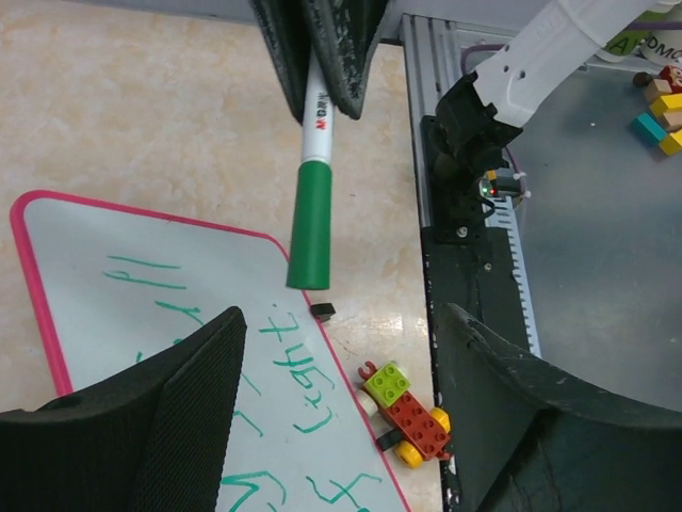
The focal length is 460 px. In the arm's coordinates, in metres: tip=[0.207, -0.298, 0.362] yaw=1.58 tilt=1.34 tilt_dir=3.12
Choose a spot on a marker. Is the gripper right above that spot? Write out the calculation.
Marker: at (311, 224)
Going straight down, the gripper lands at: (304, 419)
Gap right in the image ≈ -0.011 m
Gap up in the image ≈ 0.020 m
Image right, in the arm's axes = (cos(yaw), sin(yaw)) = (cos(1.58), sin(1.58)) = (-0.009, 1.000)
Image up, in the arm's axes = (-sin(yaw), cos(yaw)) = (-1.000, -0.009)
Move = gap right × image right + gap up × image up = -0.011 × (-0.009, 1.000) + 0.020 × (-1.000, -0.009) = (-0.020, -0.011) m
Target = tip + move = (0.207, -0.298) + (-0.020, -0.011) = (0.187, -0.309) m
Distance to move = √((-0.020)² + (-0.011)²) = 0.023 m
Lined up (within 0.02 m)? 0.023 ≥ 0.02, so no
